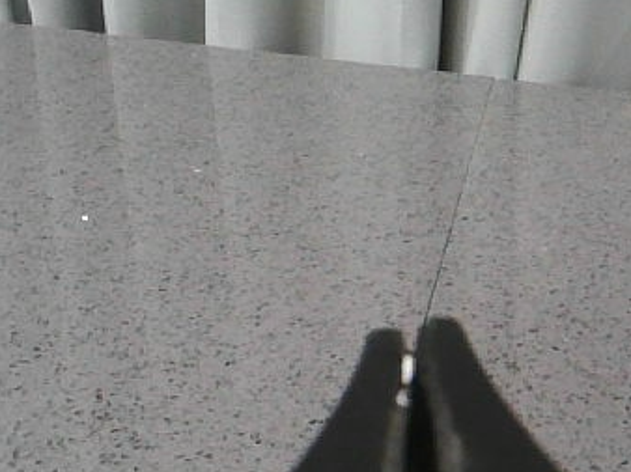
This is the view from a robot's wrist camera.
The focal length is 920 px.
sensor-to-spot at x=258, y=215 distance (cm) = 50.7
real distance the spot at x=258, y=215 to the spot at x=564, y=86 (cm) = 28.3
3D distance between the spot at x=501, y=60 and the spot at x=34, y=181 (cm) = 33.9
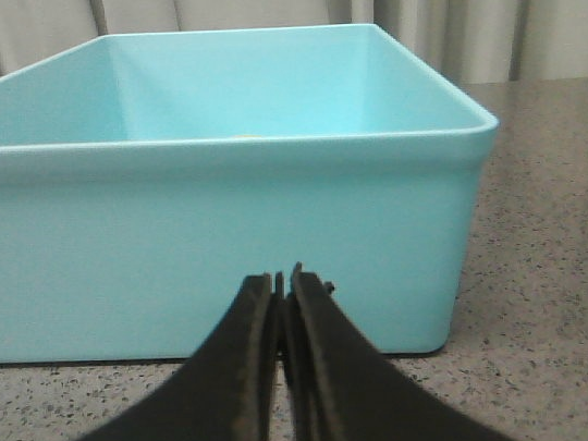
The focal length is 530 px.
sensor-to-spot at x=126, y=367 distance (cm) = 23.2
real distance the spot at x=255, y=427 to the spot at x=266, y=122 (cm) = 43.5
3D distance between the spot at x=141, y=271 and the spot at x=126, y=367 (cm) = 5.2
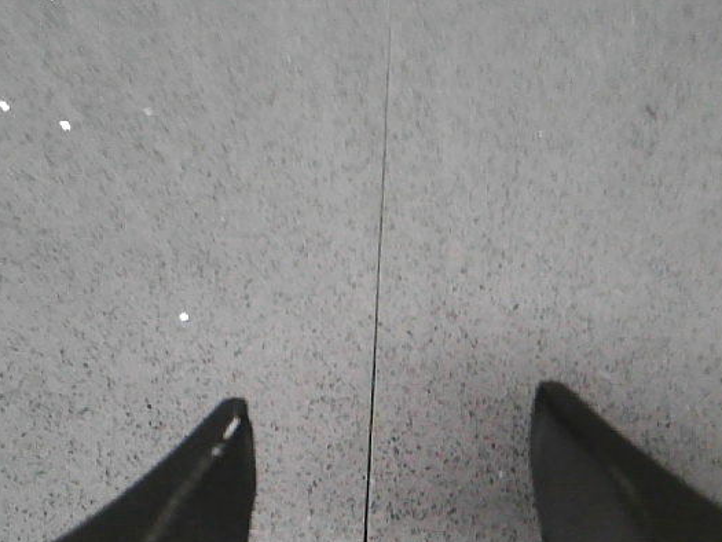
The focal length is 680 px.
sensor-to-spot at x=537, y=141 distance (cm) = 42.5
real distance the spot at x=542, y=400 to the spot at x=464, y=92 (cm) = 36.5
3D distance between the spot at x=471, y=54 and the spot at x=124, y=153 (cm) = 23.7
